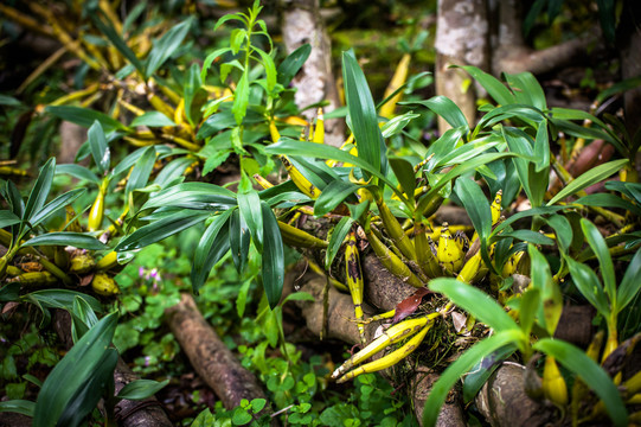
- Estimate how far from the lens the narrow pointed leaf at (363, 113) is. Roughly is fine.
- 51 centimetres
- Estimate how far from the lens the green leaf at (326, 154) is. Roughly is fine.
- 48 centimetres
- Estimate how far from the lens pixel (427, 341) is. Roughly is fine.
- 54 centimetres
